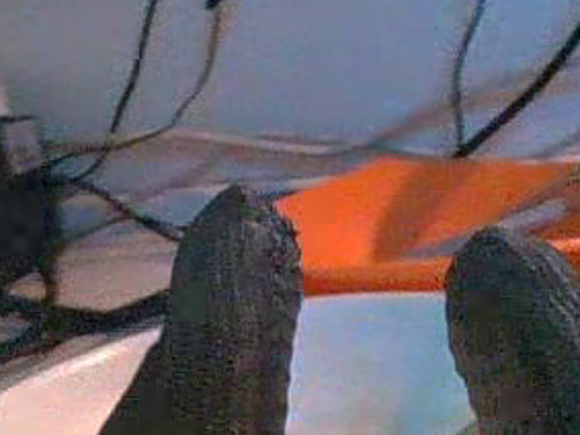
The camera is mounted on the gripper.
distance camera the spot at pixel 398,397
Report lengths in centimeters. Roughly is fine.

23cm

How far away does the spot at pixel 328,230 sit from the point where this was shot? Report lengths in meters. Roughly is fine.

0.41m

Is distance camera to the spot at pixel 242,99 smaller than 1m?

yes

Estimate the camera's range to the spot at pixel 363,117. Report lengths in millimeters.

545mm

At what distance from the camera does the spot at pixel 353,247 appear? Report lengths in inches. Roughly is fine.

16in

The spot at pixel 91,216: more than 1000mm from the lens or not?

no

